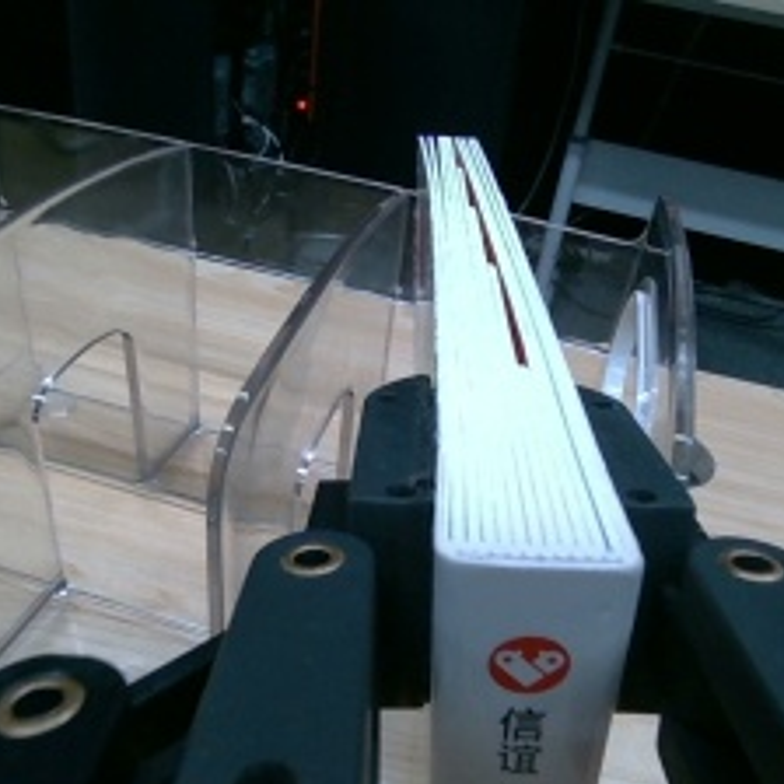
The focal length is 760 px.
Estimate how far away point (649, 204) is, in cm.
167.0
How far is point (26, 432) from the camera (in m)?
0.214
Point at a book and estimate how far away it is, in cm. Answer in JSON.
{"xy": [509, 404], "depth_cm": 9.3}
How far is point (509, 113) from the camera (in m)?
1.772
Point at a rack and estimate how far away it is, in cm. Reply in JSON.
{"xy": [33, 404], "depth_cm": 21.5}
